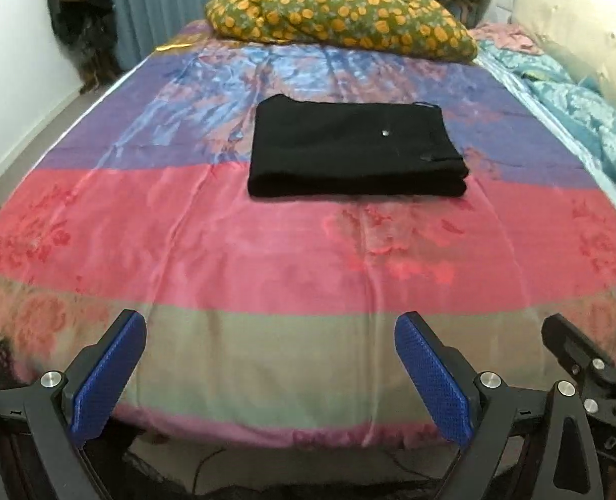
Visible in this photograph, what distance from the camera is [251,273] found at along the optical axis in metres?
0.307

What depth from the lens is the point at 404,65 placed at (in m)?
0.820

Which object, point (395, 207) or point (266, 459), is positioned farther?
point (266, 459)

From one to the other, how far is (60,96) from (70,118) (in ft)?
1.200

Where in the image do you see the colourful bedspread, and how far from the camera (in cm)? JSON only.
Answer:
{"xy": [222, 245], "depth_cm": 33.2}

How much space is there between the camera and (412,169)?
368 millimetres

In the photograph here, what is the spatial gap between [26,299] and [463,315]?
1.662 ft

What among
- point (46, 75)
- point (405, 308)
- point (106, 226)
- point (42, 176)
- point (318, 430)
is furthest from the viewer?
point (46, 75)

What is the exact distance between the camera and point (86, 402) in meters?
0.058

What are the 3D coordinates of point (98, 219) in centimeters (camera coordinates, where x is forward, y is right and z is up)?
(35.5, -28.6, 3.7)

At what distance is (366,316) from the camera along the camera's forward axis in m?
0.280

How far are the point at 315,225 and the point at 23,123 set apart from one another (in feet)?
7.295

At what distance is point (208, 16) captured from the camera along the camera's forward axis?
93.3 cm

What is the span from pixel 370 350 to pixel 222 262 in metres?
0.172

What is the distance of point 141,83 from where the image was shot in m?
0.679

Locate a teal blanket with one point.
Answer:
[595,129]

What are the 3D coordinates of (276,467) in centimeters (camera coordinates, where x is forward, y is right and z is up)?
(53.5, -4.9, -45.7)

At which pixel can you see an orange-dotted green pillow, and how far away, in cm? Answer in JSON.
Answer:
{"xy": [338, 16], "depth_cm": 79.8}

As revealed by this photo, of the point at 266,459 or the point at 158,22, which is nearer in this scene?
the point at 266,459

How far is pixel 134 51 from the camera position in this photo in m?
1.931

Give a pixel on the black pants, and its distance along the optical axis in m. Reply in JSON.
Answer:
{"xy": [356, 154], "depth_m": 0.386}
